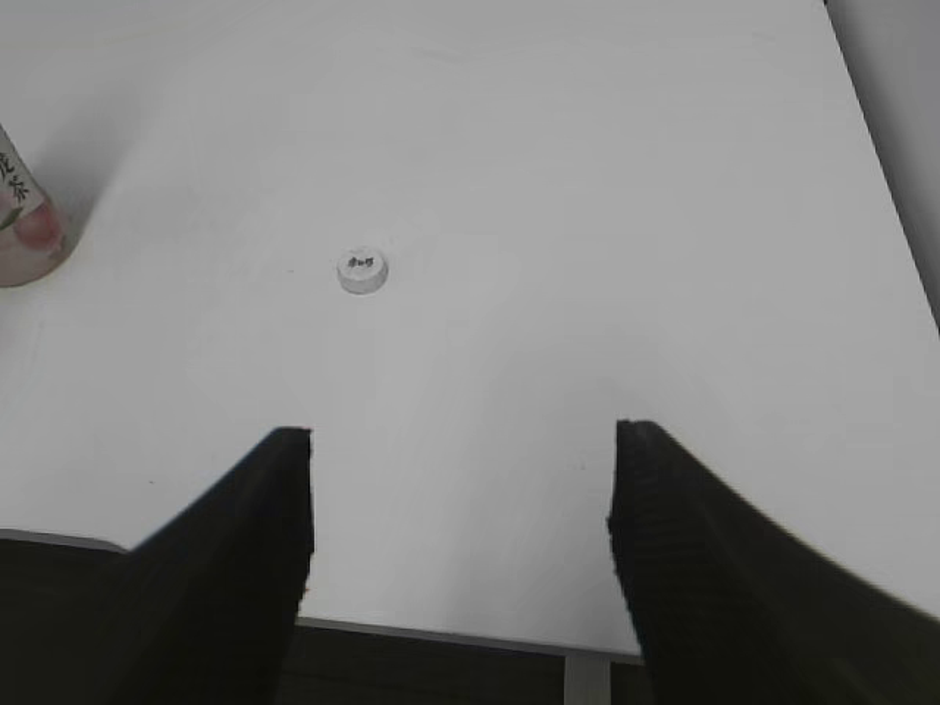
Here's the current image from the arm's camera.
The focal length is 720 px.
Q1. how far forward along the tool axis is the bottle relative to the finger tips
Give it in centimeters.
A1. Approximately 33.5 centimeters

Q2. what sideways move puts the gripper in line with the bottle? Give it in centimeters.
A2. 25.9 centimeters to the left

